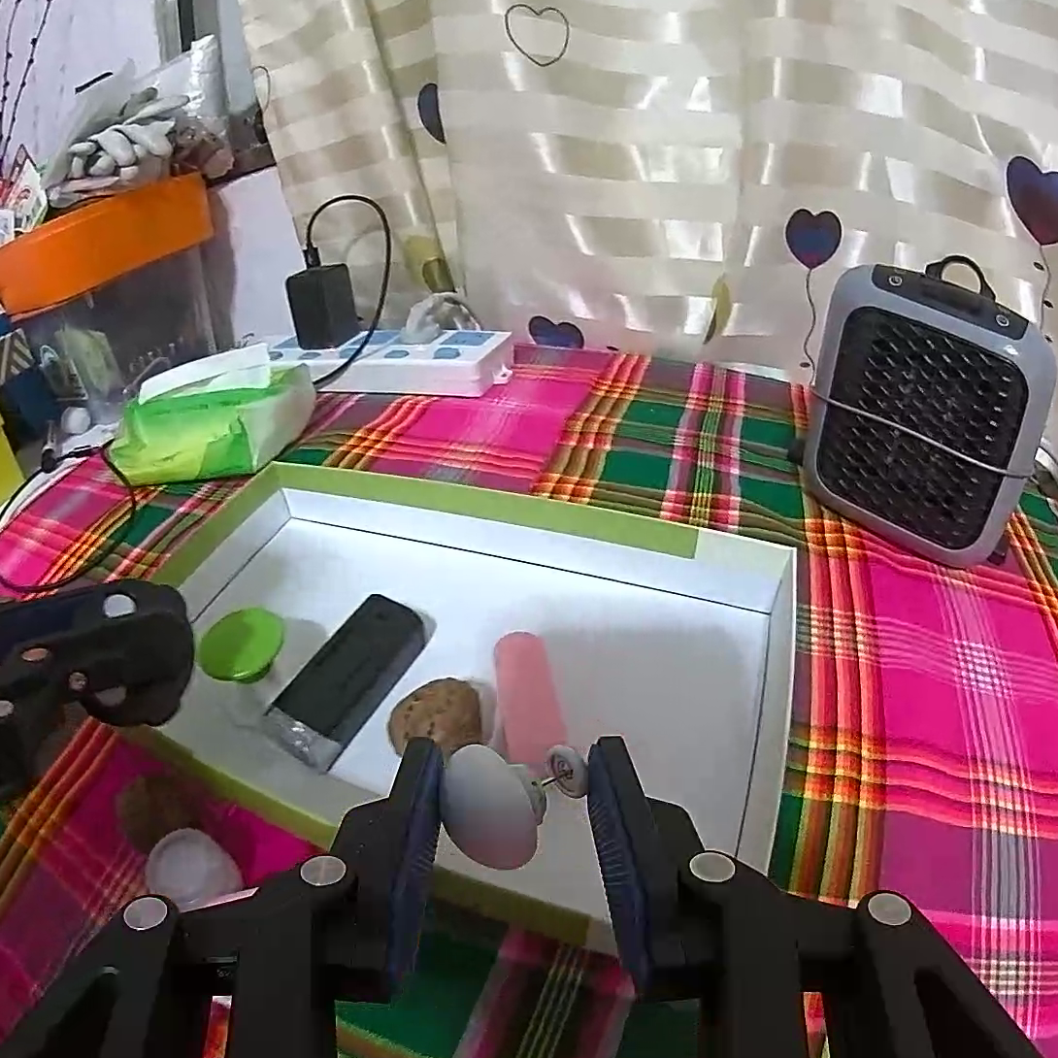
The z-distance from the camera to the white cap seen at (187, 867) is 0.15 meters.
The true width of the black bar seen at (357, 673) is 0.03 meters.
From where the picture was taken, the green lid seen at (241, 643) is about 0.19 meters away.
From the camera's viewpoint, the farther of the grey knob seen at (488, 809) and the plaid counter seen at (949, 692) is the plaid counter.
